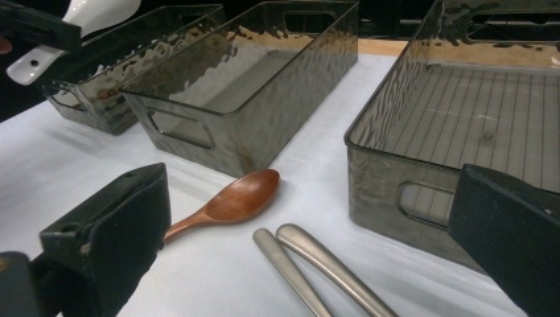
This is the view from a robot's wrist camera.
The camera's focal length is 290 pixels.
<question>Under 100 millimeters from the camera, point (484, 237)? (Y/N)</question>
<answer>Y.</answer>
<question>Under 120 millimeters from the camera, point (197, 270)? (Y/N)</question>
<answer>N.</answer>
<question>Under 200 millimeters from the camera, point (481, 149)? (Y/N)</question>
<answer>N.</answer>
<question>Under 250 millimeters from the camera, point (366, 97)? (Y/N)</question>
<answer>N.</answer>
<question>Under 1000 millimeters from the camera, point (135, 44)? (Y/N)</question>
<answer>Y.</answer>
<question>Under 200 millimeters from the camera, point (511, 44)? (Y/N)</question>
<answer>N.</answer>
